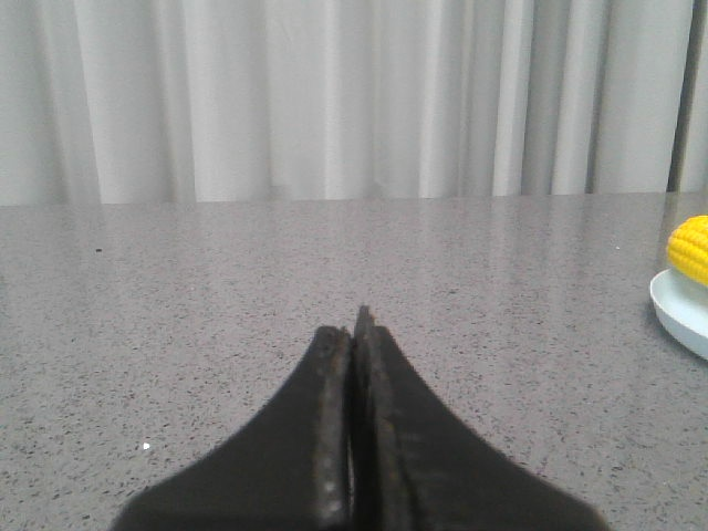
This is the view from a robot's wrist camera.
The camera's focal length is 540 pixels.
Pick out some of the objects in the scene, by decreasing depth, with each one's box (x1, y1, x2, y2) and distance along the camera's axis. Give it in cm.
- white curtain: [0, 0, 708, 205], 70.2 cm
- white plate: [649, 269, 708, 360], 39.1 cm

